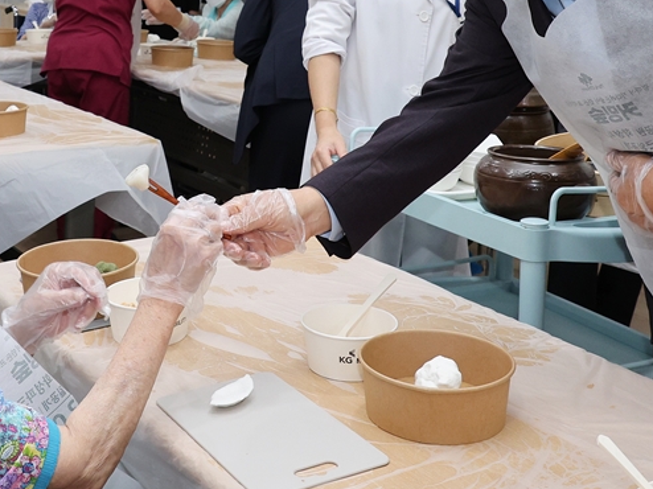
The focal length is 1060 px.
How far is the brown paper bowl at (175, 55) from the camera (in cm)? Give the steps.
Edge pixels: (151, 55), (193, 55)
Actual span ≈ 19.5 cm
Apparent span = 193 − 151 = 42 px
Distance = focal length × actual span ÷ apparent span = 1060 × 19.5 ÷ 42 = 492.1 cm
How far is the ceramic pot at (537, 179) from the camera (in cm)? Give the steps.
Edge pixels: (475, 182), (595, 182)
Actual span ≈ 21.8 cm
Apparent span = 595 − 475 = 120 px
Distance = focal length × actual span ÷ apparent span = 1060 × 21.8 ÷ 120 = 192.6 cm
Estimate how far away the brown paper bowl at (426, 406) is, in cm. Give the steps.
Edge pixels: (360, 365), (515, 365)
Actual span ≈ 17.7 cm
Apparent span = 515 − 360 = 155 px
Distance = focal length × actual span ÷ apparent span = 1060 × 17.7 ÷ 155 = 121.0 cm
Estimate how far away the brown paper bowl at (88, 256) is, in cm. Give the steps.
Edge pixels: (17, 268), (137, 257)
Actual span ≈ 19.9 cm
Apparent span = √((137 − 17)² + (268 − 257)²) = 121 px
Distance = focal length × actual span ÷ apparent span = 1060 × 19.9 ÷ 121 = 174.3 cm
